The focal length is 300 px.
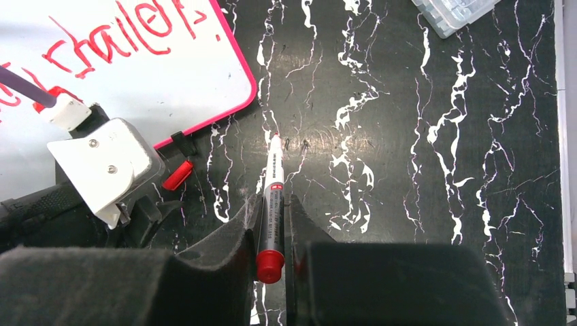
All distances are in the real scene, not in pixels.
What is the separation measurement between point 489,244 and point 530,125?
0.14 meters

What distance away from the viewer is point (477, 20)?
0.35 meters

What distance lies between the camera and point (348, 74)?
352 millimetres

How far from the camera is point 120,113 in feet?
0.97

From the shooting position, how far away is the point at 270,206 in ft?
0.43

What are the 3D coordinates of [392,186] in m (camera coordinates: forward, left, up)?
(0.342, -0.121, -0.024)

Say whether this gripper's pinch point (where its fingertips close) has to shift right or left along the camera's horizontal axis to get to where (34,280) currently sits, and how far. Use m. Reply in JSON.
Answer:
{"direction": "left", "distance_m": 0.020}

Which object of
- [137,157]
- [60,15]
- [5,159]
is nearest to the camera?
[137,157]

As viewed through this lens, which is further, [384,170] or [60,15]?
[384,170]

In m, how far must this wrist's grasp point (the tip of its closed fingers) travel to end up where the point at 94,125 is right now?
0.12

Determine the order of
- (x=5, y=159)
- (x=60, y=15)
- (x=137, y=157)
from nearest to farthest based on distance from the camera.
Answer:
(x=137, y=157)
(x=60, y=15)
(x=5, y=159)

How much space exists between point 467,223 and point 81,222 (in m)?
0.38

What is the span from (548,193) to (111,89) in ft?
1.56

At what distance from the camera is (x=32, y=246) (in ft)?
0.63

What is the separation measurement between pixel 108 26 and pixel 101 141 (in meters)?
0.12

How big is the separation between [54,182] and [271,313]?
11.37 inches

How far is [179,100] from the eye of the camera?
1.001 ft

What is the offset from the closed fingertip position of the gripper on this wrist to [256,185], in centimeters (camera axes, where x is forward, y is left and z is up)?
(20.3, 3.1, -0.6)

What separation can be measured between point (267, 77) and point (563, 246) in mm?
388

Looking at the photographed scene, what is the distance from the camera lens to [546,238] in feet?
1.07

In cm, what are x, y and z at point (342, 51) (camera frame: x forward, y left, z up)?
(35.4, -6.5, 13.8)

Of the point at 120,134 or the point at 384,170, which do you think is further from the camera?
the point at 384,170

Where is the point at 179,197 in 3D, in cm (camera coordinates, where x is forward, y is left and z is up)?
(35.7, 13.3, -3.9)

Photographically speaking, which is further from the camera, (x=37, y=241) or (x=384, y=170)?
(x=384, y=170)

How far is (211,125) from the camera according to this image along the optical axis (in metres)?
0.36

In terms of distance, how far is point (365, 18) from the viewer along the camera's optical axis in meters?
0.35

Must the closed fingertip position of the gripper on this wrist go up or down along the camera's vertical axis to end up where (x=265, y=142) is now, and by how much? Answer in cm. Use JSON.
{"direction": "up", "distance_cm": 4.6}
